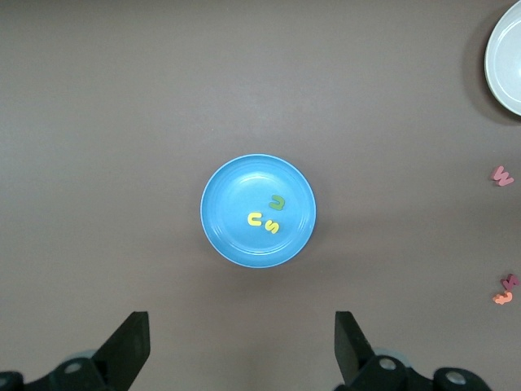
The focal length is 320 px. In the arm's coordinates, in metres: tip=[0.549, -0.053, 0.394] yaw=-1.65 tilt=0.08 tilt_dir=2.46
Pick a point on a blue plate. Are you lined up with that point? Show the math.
Blue plate: at (257, 203)
Going straight down, the gripper lands at: (266, 200)
Gap right in the picture ≈ -0.017 m
Gap up in the picture ≈ -0.004 m
Picture right, in the arm's axes = (cos(yaw), sin(yaw)) = (cos(-1.65), sin(-1.65)) = (-0.079, -0.997)
Picture up, in the arm's axes = (-sin(yaw), cos(yaw)) = (0.997, -0.079)
Move = gap right × picture right + gap up × picture up = -0.017 × (-0.079, -0.997) + (-0.004) × (0.997, -0.079) = (-0.003, 0.017) m
Target = tip + move = (0.549, -0.053) + (-0.003, 0.017) = (0.546, -0.036) m
Distance to move = √((-0.003)² + 0.017²) = 0.017 m
Lined up (within 0.02 m)? 0.017 < 0.02, so yes
